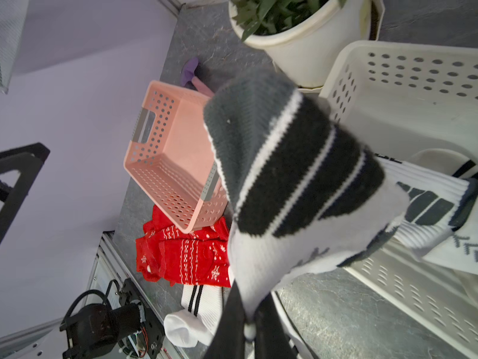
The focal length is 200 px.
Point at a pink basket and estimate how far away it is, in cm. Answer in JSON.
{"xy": [168, 163], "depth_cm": 50.5}
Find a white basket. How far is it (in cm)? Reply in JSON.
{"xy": [405, 94], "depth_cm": 25.1}
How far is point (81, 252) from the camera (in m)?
0.654
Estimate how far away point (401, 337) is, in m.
0.230
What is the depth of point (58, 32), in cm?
45.9
